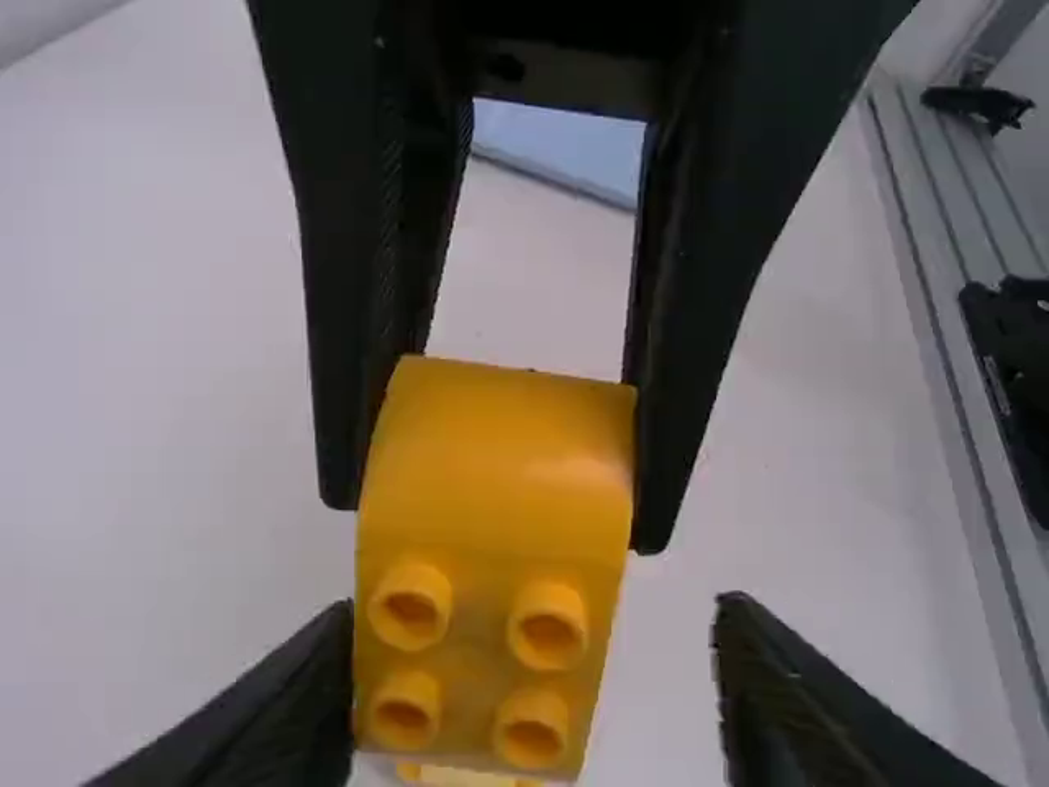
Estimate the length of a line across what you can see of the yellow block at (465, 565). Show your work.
Real size ~ 3.1 cm
Edges: (358, 550), (618, 587)
Size in pixels = sqrt((618 - 358)**2 + (587 - 550)**2) = 263 px
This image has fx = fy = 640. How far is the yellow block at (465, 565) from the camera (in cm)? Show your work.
Depth = focal length * real size / size in pixels = 640 * 3.1 / 263 = 7.5 cm
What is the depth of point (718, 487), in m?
0.352
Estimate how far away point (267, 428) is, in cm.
30.9
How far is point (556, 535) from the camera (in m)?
0.074
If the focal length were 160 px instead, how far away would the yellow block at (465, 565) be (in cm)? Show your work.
Depth = focal length * real size / size in pixels = 160 * 3.1 / 263 = 1.9 cm
